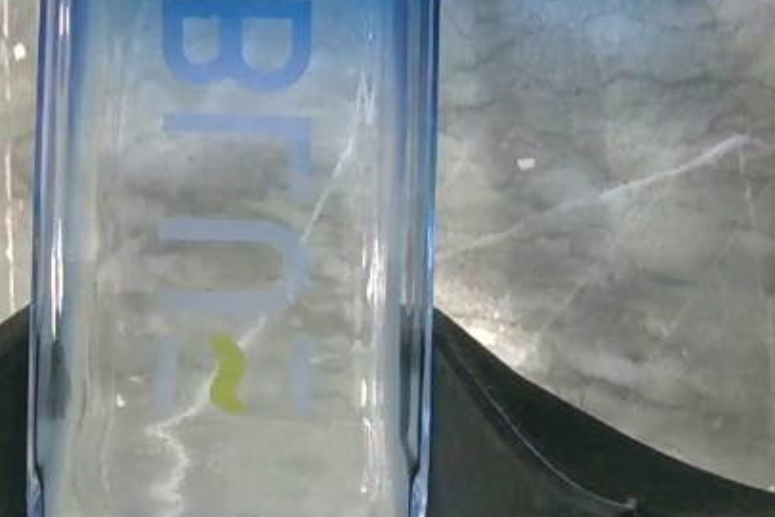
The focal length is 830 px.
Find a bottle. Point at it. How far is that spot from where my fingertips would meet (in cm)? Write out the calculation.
Where the fingertips would meet: at (234, 318), depth: about 14.9 cm
Bottle: at (237, 79), depth: about 11.8 cm
Ahead = object depth - fingertip depth = 11.8 - 14.9 = -3.1 cm
Right of the fingertips: about 0.2 cm
Down from the fingertips: about -3.8 cm
Distance = sqrt(ahead^2 + right^2 + down^2) = sqrt((-3.1)^2 + 0.2^2 + (-3.8)^2) = 4.9 cm
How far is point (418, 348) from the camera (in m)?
0.119
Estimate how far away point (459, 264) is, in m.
0.214
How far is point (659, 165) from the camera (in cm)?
17.9
